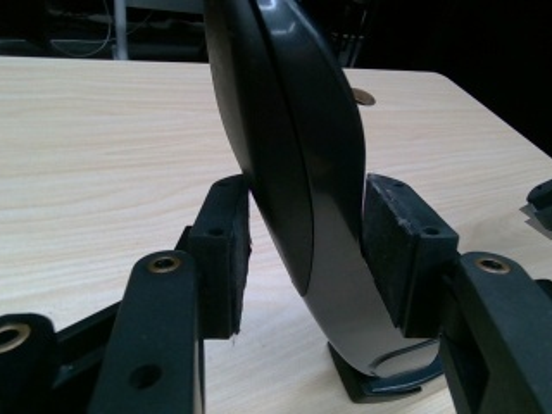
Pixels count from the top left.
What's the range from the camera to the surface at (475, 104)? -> 62.4cm
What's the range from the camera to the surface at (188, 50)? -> 184.6cm
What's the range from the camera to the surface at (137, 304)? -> 6.4cm
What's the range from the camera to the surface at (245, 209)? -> 10.5cm
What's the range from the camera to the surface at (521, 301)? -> 6.3cm
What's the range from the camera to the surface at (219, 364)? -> 23.1cm
